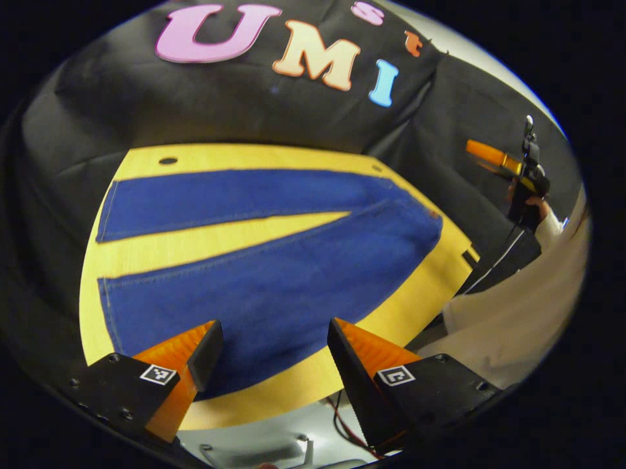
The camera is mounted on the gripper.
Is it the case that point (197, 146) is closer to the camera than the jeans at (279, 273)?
Nope.

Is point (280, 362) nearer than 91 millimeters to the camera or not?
Nope.

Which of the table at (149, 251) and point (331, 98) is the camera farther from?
Point (331, 98).

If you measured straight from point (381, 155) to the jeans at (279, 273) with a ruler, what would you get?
~963 millimeters.

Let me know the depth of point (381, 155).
~973 millimeters.

